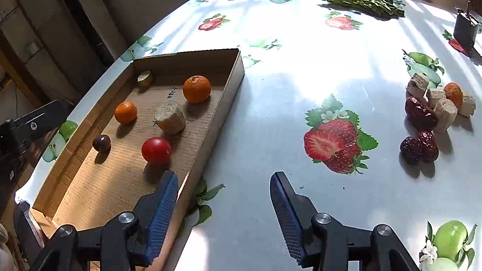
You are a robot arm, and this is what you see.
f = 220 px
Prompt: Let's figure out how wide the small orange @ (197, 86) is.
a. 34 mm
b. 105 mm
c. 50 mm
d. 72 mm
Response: a.

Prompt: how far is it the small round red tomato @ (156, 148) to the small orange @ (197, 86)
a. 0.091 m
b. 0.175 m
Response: a.

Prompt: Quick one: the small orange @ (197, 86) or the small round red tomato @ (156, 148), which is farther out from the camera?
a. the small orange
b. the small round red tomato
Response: a.

